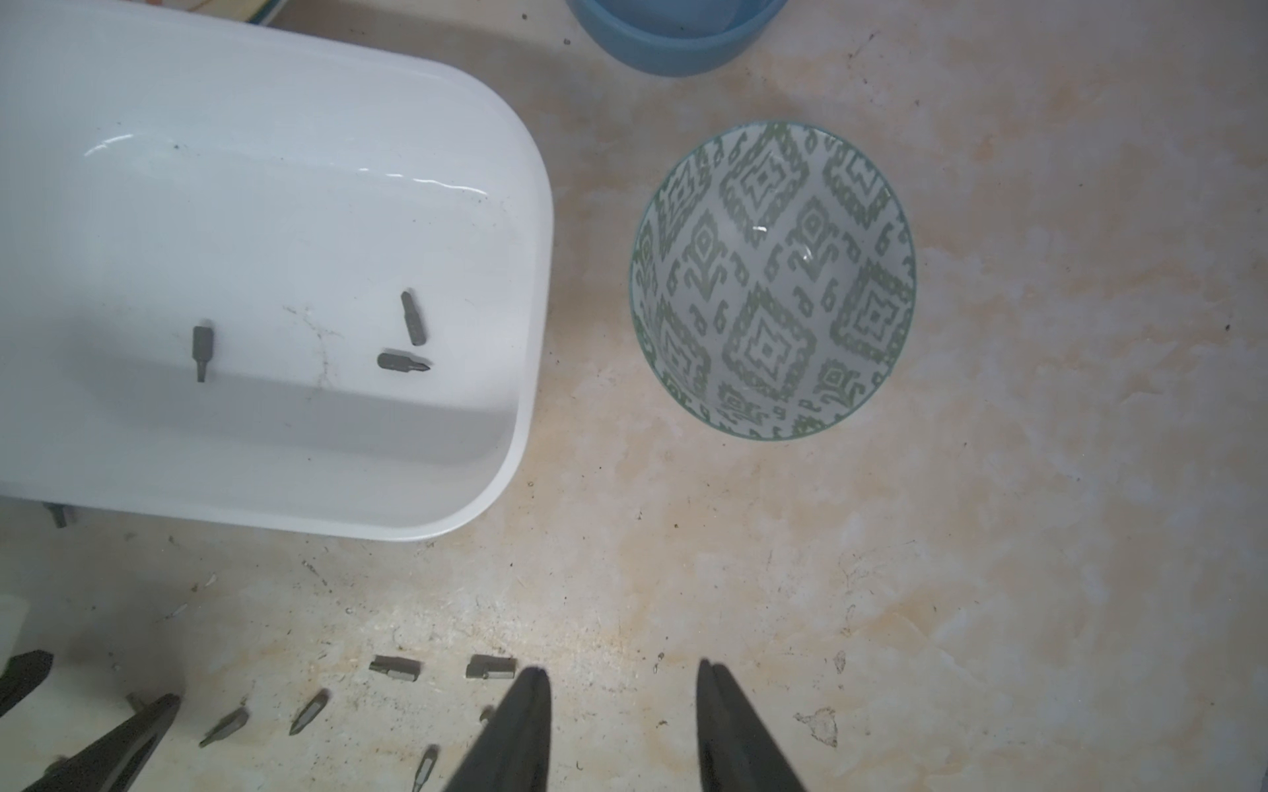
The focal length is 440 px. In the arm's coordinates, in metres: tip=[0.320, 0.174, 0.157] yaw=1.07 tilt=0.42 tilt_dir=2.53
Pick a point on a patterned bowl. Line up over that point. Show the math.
Patterned bowl: pixel (773, 262)
Going straight down, the gripper lands at: (624, 502)
Error right in the image ≈ 0.074 m
Error up in the image ≈ 0.117 m
Image right, in the arm's axes = (cos(yaw), sin(yaw)) = (cos(1.07), sin(1.07)) = (0.480, 0.877)
Image up, in the arm's axes = (-sin(yaw), cos(yaw)) = (-0.877, 0.480)
Move = error right * image right + error up * image up = 0.074 * (0.480, 0.877) + 0.117 * (-0.877, 0.480) = (-0.067, 0.121) m
Goal = tip + move = (0.320, 0.174) + (-0.067, 0.121) = (0.253, 0.295) m
Distance to move = sqrt((-0.067)^2 + 0.121^2) = 0.138 m
Lined up before moving (within 0.02 m)? 0.138 >= 0.02, so no
